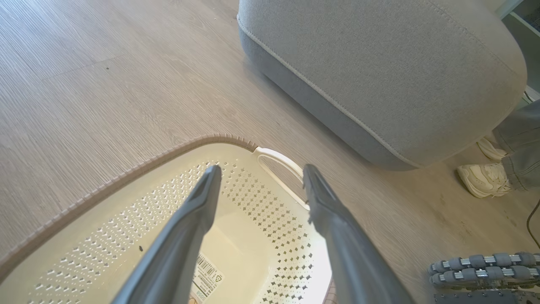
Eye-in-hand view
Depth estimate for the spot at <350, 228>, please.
70 millimeters
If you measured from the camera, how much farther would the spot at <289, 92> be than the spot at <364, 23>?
179 millimeters
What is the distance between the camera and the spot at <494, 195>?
689 millimeters
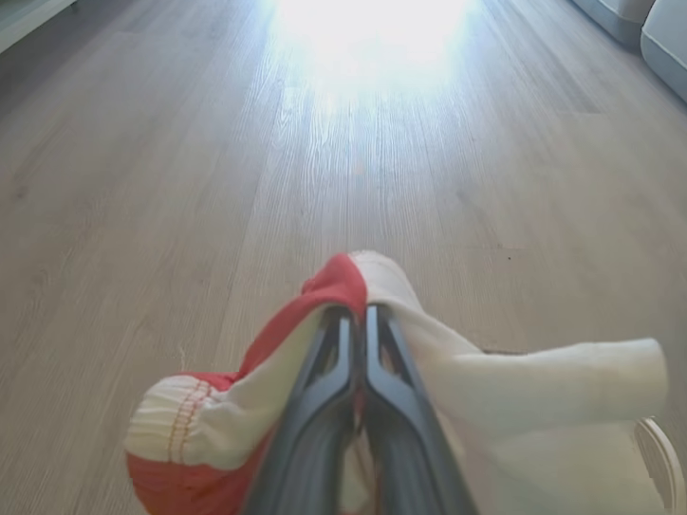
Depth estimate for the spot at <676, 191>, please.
1023 millimeters
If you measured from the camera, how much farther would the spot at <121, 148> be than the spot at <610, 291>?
254 millimeters
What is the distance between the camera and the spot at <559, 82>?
1414 millimeters
